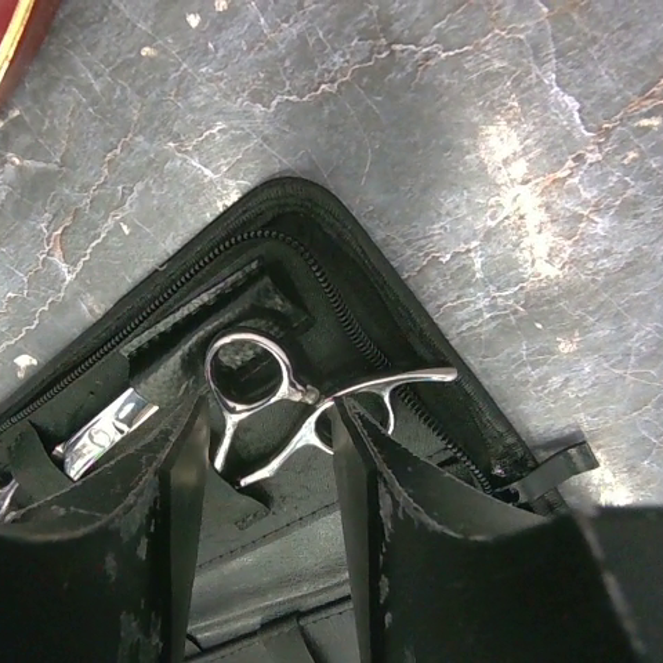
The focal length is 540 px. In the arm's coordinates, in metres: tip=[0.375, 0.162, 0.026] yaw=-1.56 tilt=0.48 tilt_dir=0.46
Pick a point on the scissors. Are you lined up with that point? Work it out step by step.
Scissors: at (290, 390)
Where the gripper would land: (272, 403)
Gap right in the picture: about 0.005 m
Gap up in the picture: about 0.004 m
Picture right, in the arm's axes = (cos(yaw), sin(yaw)) = (cos(-1.56), sin(-1.56)) = (0.011, -1.000)
Picture up, in the arm's axes = (-sin(yaw), cos(yaw)) = (1.000, 0.011)
Move = gap right * picture right + gap up * picture up = 0.005 * (0.011, -1.000) + 0.004 * (1.000, 0.011) = (0.004, -0.005) m
Target = tip + move = (0.375, 0.162) + (0.004, -0.005) = (0.379, 0.157) m
Length of the move = sqrt(0.004^2 + (-0.005)^2) = 0.006 m
Lined up (within 0.02 m)? 0.006 < 0.02, so yes
